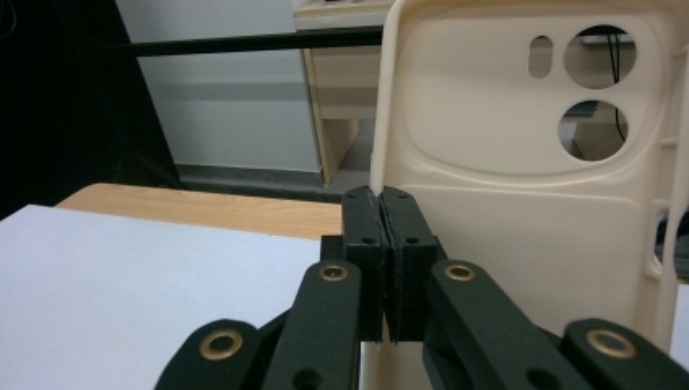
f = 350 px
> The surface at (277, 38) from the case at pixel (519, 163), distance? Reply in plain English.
I'd say 99.4 centimeters.
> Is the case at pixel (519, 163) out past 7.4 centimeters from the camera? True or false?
true
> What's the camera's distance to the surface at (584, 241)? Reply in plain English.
It's about 12.9 centimeters away.
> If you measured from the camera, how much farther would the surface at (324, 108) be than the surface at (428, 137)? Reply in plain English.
About 131.8 centimeters further away.
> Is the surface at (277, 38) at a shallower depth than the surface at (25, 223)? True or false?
false
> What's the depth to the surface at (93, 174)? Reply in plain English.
Its depth is about 140.5 centimeters.
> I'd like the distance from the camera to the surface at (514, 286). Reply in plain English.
That's 13.4 centimeters.
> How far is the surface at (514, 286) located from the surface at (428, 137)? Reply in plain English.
Estimated: 6.8 centimeters.
